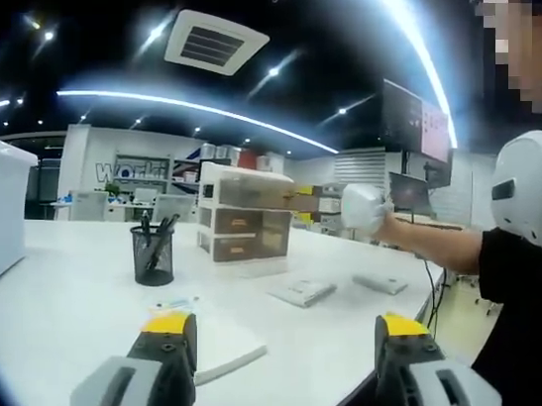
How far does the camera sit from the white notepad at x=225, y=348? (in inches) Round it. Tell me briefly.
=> About 7 inches.
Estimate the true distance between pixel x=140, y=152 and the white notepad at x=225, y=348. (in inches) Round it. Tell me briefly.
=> roughly 218 inches
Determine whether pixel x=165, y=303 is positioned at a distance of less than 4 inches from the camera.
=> No.
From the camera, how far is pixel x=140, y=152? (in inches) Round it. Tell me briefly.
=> It's about 174 inches away.
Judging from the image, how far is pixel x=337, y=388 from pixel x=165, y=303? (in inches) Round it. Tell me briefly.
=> Roughly 9 inches.
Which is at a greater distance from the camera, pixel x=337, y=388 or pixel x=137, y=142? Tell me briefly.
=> Pixel x=137, y=142, by depth.
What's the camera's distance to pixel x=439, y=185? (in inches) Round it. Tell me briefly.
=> Pixel x=439, y=185 sits about 58 inches away.
